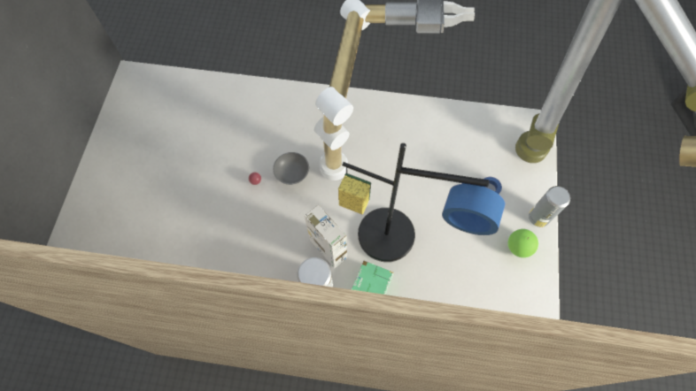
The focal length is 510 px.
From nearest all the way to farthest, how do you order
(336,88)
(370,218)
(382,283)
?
(336,88), (382,283), (370,218)

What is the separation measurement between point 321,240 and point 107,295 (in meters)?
0.441

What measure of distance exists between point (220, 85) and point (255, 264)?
0.536m

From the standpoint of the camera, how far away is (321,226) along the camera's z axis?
1.078 meters

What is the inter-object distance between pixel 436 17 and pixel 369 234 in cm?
53.6

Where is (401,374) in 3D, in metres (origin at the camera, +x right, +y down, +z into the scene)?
(0.139, 0.466, 1.312)

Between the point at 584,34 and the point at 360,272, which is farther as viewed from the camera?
the point at 360,272

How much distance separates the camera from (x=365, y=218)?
124.5 centimetres

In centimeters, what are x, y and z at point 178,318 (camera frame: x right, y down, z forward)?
(-32.2, 23.5, 96.0)

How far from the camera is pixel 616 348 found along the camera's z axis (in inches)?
24.28

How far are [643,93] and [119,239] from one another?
2.475m

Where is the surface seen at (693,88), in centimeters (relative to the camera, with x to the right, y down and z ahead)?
(61.2, -18.9, 90.2)

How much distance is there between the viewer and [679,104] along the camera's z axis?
2.479 m

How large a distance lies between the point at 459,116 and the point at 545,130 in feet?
0.818

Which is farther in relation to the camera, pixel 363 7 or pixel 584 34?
pixel 363 7

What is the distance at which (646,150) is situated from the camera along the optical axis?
7.853 ft

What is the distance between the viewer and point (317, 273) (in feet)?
3.580

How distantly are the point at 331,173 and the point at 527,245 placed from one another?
1.625 ft

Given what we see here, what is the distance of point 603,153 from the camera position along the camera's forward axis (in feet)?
7.839

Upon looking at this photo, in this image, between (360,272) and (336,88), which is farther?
(360,272)

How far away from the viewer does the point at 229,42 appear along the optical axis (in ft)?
8.760

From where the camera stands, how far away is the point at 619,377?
32.35 inches

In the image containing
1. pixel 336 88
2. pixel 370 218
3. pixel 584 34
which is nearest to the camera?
pixel 584 34
